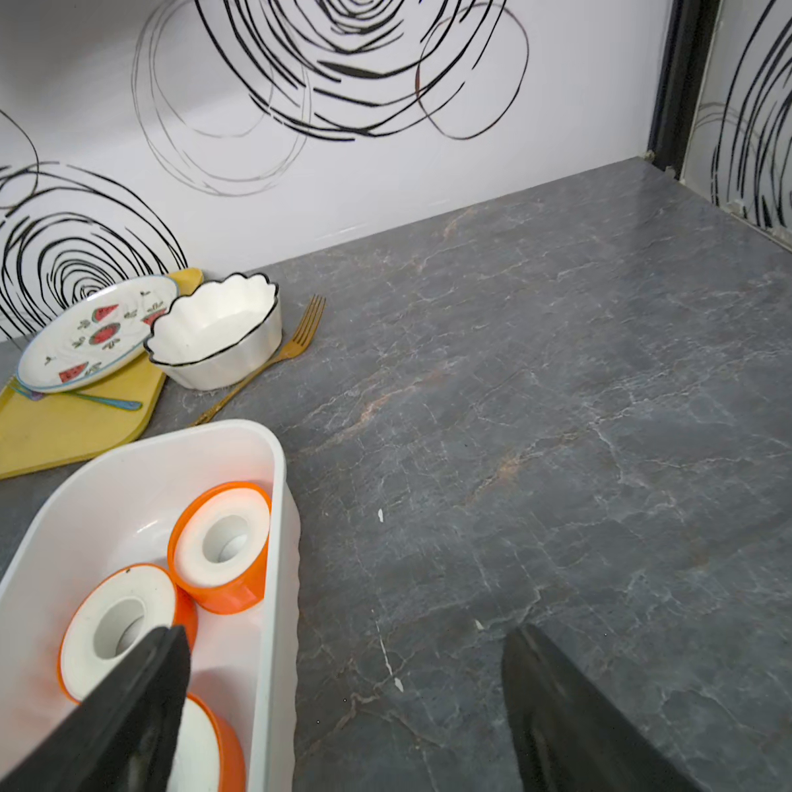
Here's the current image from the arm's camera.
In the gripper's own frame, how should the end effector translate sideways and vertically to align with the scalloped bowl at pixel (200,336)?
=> left: 16.1 cm; down: 7.6 cm
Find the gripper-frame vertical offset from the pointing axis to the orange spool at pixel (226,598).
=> down: 11.9 cm
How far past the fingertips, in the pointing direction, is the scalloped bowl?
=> around 39.8 cm
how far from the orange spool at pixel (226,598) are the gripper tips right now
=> around 17.8 cm
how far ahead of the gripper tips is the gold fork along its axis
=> around 36.4 cm
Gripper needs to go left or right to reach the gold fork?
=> left
